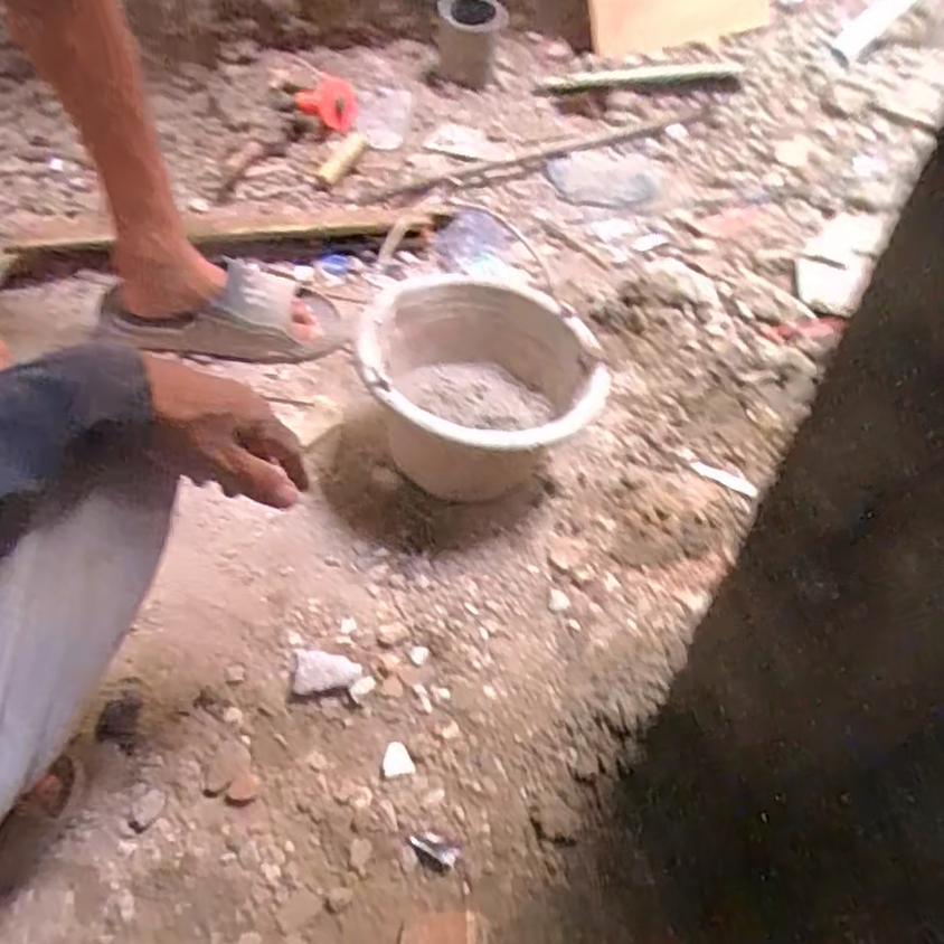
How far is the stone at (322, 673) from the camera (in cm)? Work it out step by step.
Opposite edges: (292, 673), (362, 673)
True span ≈ 6.3 cm
Span in pixels = 362 - 292 = 70 px
Focal length ≈ 740 px
Depth = focal length × true span / span in pixels = 740 × 6.3 / 70 = 66.6 cm
